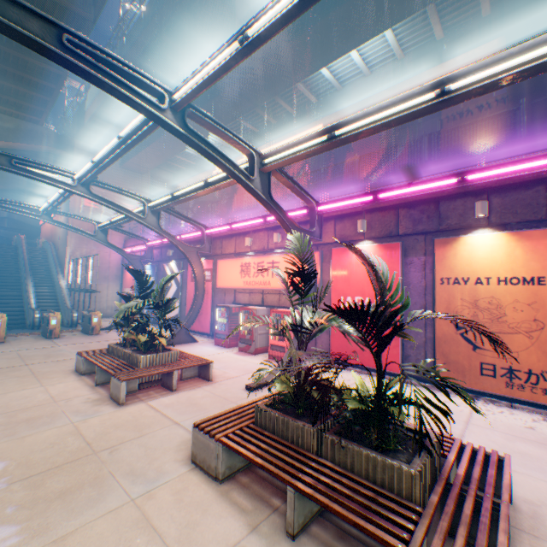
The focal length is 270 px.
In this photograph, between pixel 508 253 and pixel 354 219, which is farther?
pixel 354 219

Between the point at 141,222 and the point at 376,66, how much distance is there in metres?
15.1

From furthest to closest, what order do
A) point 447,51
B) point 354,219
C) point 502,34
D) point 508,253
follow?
1. point 447,51
2. point 502,34
3. point 354,219
4. point 508,253

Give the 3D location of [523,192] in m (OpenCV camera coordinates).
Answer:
(6.63, -2.14, 7.25)

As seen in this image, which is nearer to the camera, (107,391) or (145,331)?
(107,391)

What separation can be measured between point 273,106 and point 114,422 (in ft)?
65.0

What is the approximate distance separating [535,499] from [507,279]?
17.1ft

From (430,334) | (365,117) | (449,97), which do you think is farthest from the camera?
(430,334)

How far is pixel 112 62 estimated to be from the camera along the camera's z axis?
5121 millimetres

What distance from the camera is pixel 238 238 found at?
14758mm

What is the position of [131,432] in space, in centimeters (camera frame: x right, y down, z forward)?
(-277, 309, 532)

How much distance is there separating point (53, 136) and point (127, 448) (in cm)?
2715

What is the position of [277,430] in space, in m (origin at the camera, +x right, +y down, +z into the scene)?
(0.06, 2.43, 4.24)

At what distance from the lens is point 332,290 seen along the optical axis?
10.7m

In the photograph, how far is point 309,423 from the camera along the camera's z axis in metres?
4.09

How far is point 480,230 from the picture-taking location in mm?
7840

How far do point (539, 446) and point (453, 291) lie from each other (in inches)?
156

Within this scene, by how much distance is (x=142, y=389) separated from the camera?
7.57m

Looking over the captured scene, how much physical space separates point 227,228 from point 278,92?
8.33 m

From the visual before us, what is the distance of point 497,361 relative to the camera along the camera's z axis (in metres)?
7.29

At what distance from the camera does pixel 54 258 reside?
2328 centimetres

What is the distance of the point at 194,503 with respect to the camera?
3.59 m

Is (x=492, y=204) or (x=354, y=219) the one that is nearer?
(x=492, y=204)
